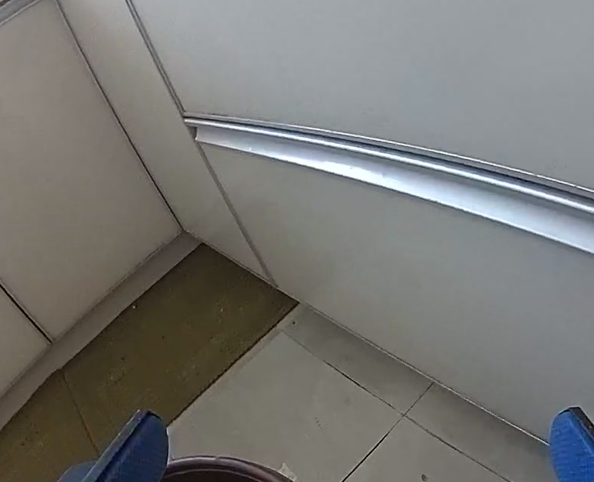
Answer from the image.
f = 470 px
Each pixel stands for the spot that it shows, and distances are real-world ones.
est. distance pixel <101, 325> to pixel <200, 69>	29.9 in
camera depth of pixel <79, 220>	37.1 in
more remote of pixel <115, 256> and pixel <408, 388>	pixel <115, 256>
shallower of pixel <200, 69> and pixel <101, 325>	pixel <200, 69>
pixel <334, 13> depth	11.4 in
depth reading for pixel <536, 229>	10.4 in
